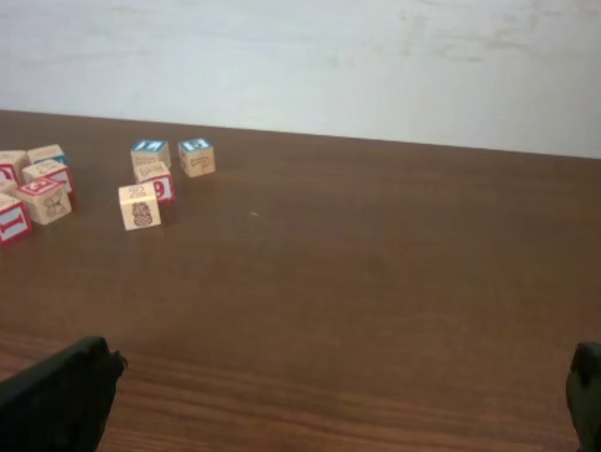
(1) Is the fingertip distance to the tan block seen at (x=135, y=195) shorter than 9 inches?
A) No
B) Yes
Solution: A) No
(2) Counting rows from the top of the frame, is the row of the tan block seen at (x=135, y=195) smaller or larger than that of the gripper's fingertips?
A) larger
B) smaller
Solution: B) smaller
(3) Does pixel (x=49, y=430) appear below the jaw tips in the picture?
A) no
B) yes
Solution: B) yes
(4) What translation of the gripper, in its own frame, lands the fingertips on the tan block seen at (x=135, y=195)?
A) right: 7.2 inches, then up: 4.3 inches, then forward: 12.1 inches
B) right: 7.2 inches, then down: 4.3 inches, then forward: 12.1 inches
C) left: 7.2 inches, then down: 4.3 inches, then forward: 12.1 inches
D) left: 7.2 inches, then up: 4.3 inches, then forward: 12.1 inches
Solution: C) left: 7.2 inches, then down: 4.3 inches, then forward: 12.1 inches
